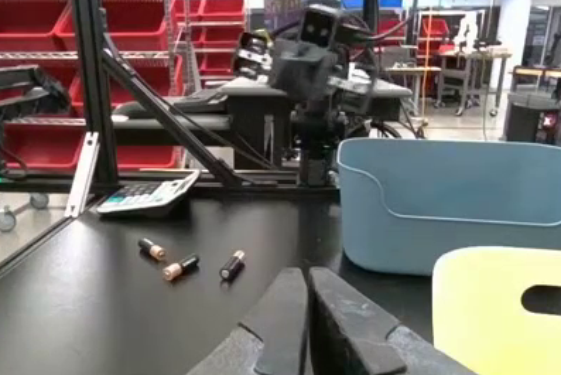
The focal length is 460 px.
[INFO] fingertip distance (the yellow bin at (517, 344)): 29.1 cm
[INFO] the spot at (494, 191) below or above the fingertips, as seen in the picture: above
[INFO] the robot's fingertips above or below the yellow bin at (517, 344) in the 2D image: above
